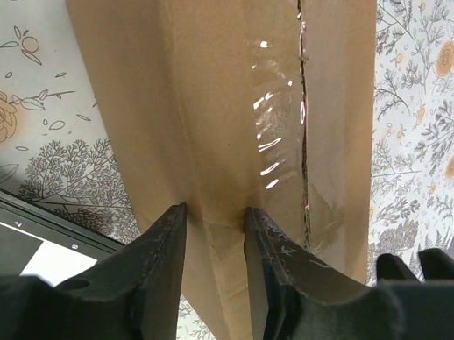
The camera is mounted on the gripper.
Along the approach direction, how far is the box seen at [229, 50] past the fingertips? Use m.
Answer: Around 0.022 m
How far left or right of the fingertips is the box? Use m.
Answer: 0.004 m to the right
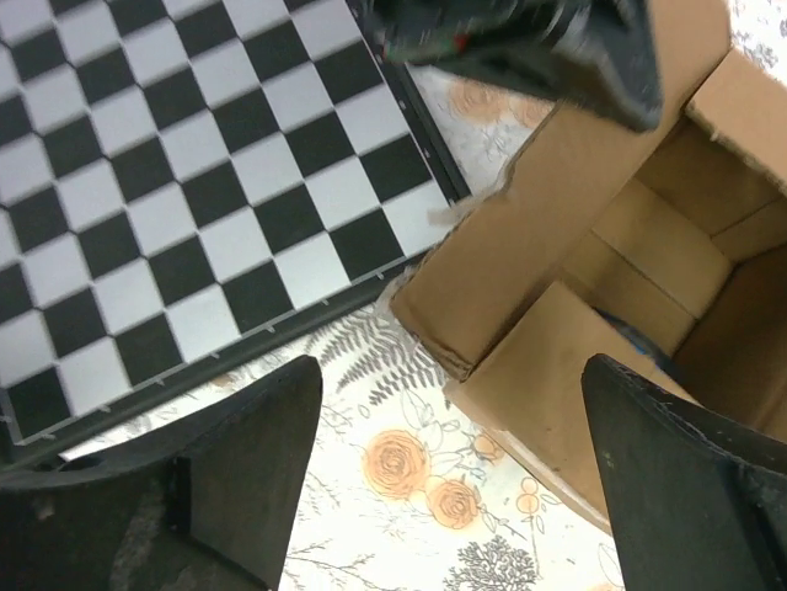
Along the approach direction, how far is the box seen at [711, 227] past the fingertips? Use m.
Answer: Around 0.141 m
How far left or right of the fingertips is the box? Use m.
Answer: 0.145 m to the right
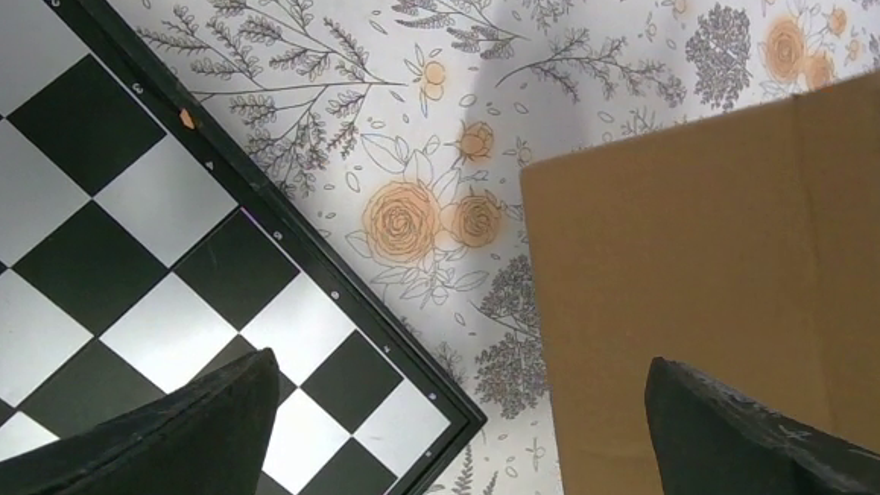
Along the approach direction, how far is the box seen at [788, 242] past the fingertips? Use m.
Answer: Around 0.065 m
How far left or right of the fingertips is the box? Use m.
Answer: 0.104 m to the right
